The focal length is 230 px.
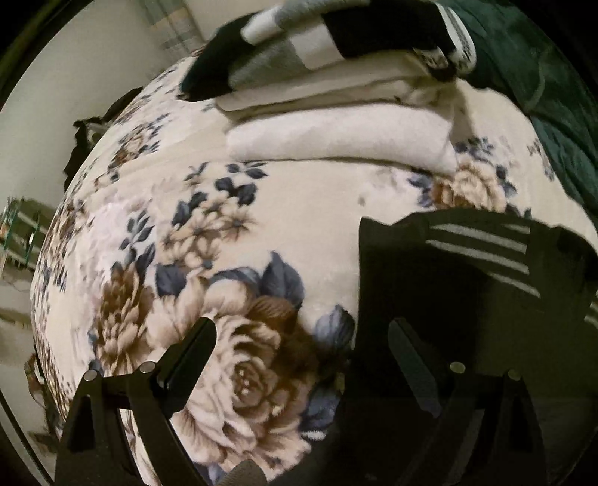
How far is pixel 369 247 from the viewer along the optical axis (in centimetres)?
19.8

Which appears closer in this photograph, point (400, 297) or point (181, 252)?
point (400, 297)

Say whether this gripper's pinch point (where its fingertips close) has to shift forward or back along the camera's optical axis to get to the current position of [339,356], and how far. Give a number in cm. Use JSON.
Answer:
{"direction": "forward", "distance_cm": 5.0}

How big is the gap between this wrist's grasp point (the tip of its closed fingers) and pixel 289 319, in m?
0.07

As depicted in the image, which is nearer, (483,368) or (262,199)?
(483,368)

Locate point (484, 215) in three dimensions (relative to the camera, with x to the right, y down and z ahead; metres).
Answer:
(0.194, -0.041, 0.184)

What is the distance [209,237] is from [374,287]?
0.585 ft

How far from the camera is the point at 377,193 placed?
227 mm

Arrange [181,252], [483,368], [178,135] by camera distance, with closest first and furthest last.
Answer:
[483,368] < [181,252] < [178,135]

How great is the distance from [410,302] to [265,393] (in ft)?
0.49

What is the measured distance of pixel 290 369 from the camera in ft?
0.60

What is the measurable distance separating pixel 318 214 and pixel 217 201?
0.12 metres

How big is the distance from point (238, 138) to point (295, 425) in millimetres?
317

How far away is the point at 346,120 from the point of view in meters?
0.21

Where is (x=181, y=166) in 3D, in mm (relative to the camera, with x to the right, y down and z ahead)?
(-179, -131, 295)

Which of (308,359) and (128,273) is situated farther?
(128,273)

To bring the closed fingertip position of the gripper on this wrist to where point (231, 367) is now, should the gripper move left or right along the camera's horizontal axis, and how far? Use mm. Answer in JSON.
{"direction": "left", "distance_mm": 63}

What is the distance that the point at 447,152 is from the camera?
0.19 m

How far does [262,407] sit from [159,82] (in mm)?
1015

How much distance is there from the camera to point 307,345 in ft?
0.61

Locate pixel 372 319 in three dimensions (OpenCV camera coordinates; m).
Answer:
(0.059, 0.053, 0.177)

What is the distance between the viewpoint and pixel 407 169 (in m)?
0.23

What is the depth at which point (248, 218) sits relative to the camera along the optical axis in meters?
0.24

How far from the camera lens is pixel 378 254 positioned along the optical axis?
194 millimetres

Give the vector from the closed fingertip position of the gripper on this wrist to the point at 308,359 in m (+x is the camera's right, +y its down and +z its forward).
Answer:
(0.008, 0.055, 0.052)

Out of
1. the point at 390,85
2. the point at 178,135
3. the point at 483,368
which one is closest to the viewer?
the point at 483,368
